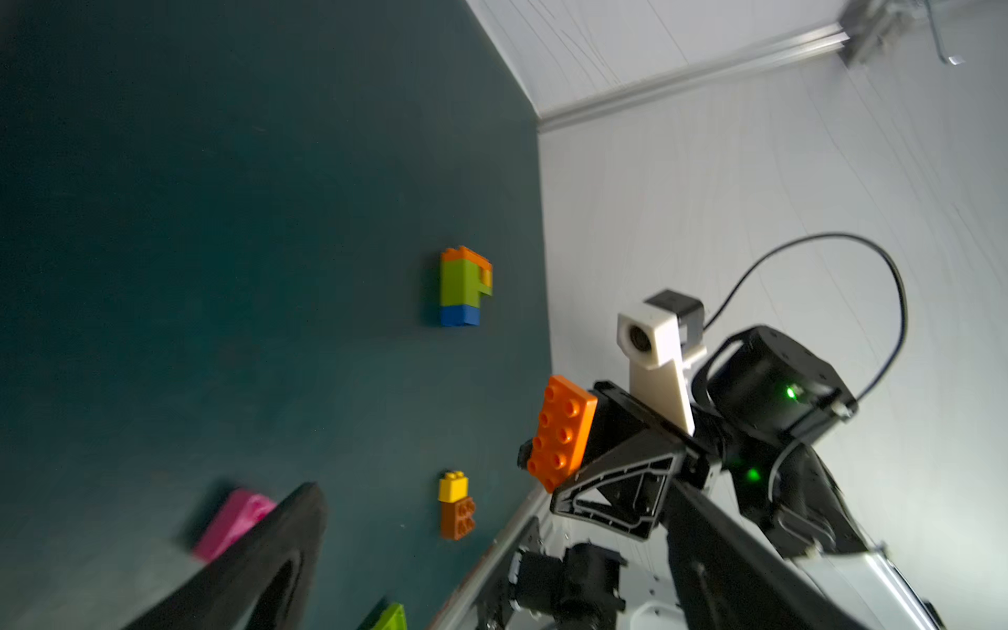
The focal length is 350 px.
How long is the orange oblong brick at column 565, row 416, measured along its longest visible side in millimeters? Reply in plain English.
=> I make the orange oblong brick at column 565, row 416 about 62 millimeters.
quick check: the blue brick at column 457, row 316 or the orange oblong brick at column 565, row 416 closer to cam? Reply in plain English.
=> I'd say the orange oblong brick.
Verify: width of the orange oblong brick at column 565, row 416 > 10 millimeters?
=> yes
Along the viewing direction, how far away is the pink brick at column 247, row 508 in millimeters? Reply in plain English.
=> 181 millimeters, roughly.
